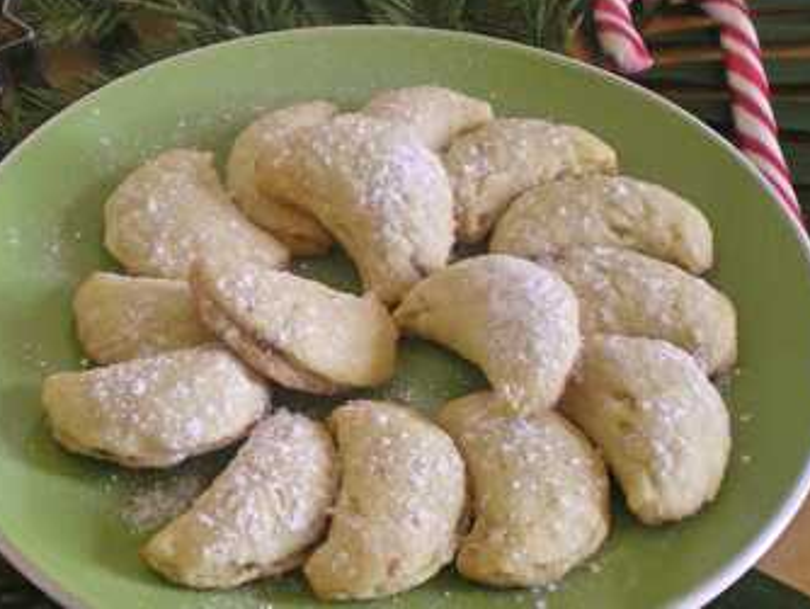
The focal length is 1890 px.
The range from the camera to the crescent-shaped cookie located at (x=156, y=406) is 0.522 m.
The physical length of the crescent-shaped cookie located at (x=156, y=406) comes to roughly 0.061 m.
